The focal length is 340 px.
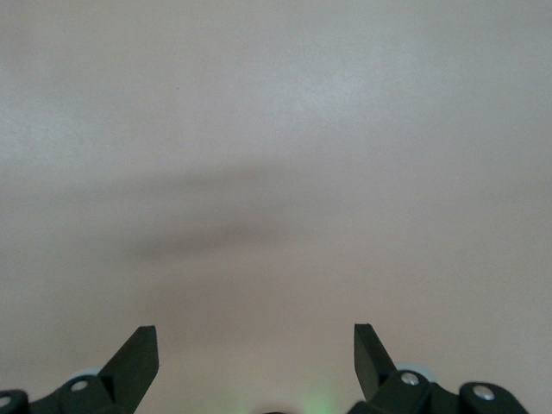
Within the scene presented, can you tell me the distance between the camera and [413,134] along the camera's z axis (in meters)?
0.569

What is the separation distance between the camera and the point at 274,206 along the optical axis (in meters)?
0.598

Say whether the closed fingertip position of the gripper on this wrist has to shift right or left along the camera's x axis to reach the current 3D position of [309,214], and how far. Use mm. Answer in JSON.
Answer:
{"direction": "right", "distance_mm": 66}

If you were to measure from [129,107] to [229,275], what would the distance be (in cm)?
34.4

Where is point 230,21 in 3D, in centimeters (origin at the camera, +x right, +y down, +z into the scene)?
(-7.6, -29.7, 52.7)

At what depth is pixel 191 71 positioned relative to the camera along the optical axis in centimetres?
54.5

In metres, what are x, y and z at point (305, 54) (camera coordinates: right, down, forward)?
(0.045, -0.249, 0.539)

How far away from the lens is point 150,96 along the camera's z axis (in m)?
0.554

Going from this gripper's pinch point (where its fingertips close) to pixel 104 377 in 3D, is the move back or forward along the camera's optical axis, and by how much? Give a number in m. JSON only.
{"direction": "back", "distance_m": 0.050}

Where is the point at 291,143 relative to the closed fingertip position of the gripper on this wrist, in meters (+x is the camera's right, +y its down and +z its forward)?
(0.033, -0.171, 0.409)

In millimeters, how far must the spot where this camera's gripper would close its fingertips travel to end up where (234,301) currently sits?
500

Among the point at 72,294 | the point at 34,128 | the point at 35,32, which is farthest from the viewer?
the point at 72,294

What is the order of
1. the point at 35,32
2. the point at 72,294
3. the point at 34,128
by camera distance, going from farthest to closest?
1. the point at 72,294
2. the point at 34,128
3. the point at 35,32

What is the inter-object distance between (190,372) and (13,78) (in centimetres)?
62.3

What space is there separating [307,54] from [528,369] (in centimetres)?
76.0

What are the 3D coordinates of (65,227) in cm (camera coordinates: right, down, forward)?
(-39.0, 3.5, 60.8)

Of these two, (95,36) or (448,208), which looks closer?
(95,36)

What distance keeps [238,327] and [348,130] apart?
42.6 centimetres

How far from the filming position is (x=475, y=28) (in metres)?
0.529

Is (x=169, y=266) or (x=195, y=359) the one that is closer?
(x=169, y=266)

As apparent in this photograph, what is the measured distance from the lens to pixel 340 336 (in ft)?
2.173

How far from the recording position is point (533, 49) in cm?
53.7

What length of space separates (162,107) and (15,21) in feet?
0.848

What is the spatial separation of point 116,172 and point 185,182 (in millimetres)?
123

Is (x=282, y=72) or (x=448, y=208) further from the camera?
(x=448, y=208)

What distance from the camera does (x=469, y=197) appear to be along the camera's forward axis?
0.596 meters

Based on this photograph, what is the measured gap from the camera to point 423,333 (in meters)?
0.662
